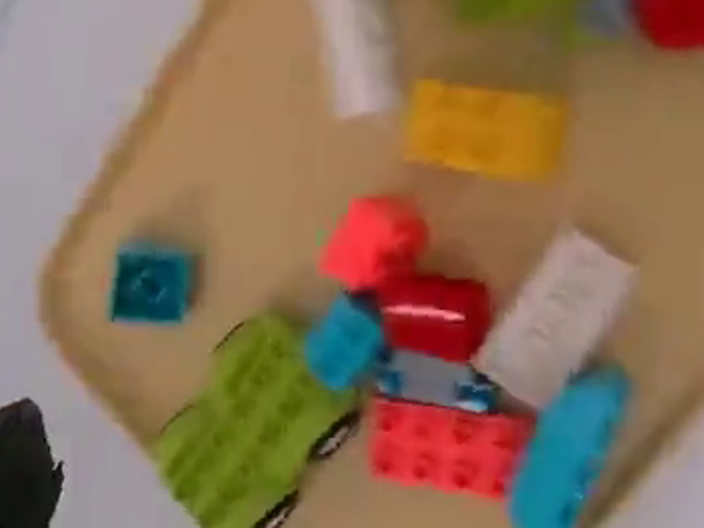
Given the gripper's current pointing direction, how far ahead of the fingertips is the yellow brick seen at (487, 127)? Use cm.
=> roughly 19.6 cm
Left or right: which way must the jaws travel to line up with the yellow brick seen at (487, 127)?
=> right
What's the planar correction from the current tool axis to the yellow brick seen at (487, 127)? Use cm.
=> 2.1 cm right / 4.5 cm down
